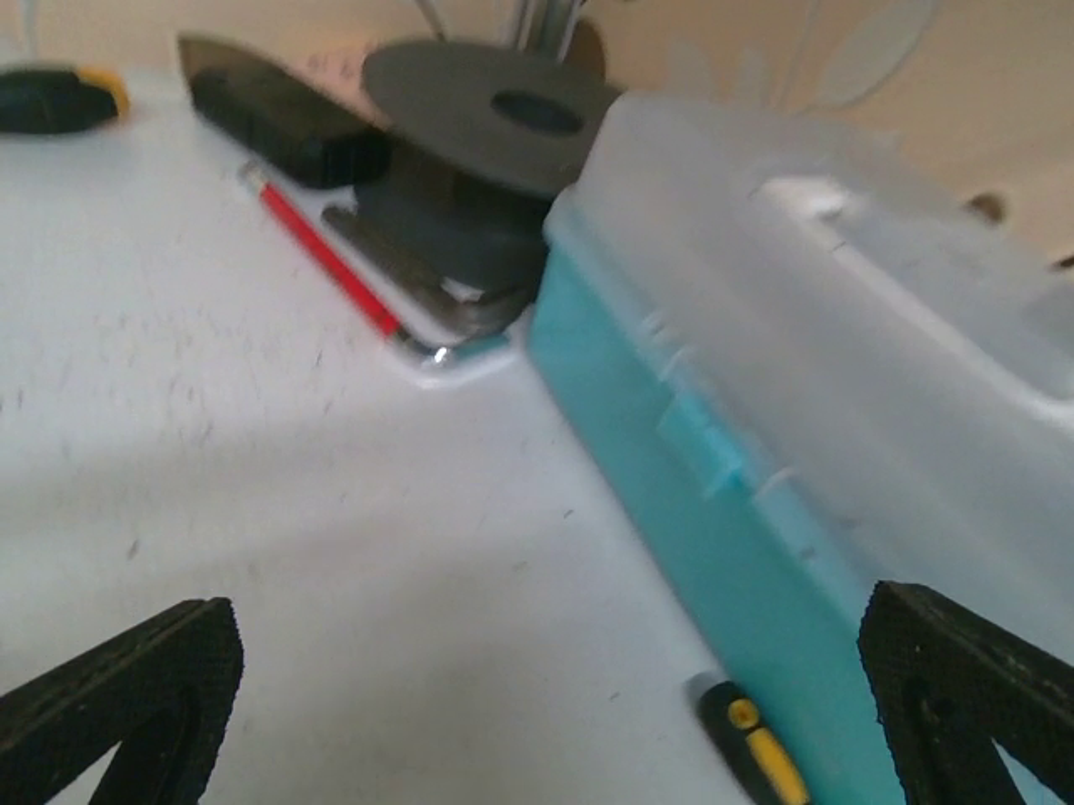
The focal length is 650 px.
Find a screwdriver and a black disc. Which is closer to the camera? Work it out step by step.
Screwdriver: at (57, 99), depth ≈ 33.0 cm
Black disc: at (509, 116), depth ≈ 38.3 cm
Comparison: 33.0 < 38.3
Closer: screwdriver
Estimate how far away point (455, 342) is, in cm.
30.5
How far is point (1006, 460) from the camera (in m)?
0.15
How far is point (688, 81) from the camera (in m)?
0.41
